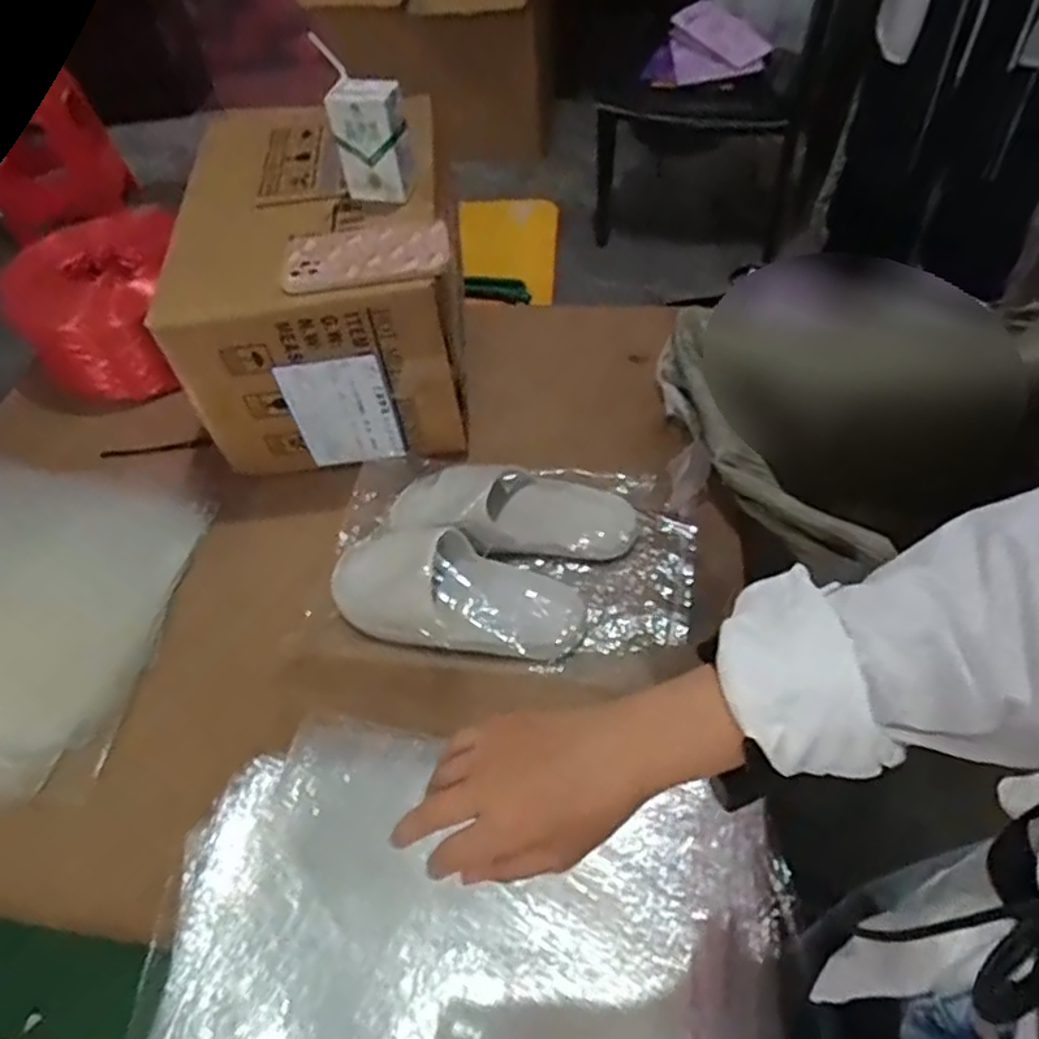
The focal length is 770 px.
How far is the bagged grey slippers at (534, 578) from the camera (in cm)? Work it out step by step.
Endpoints: (338, 551), (694, 583)
Real size ≈ 37.0 cm
Size in pixels = sqrt((694 - 338)^2 + (583 - 551)^2) = 357 px
Distance = focal length * real size / size in pixels = 770 * 37.0 / 357 = 79.8 cm
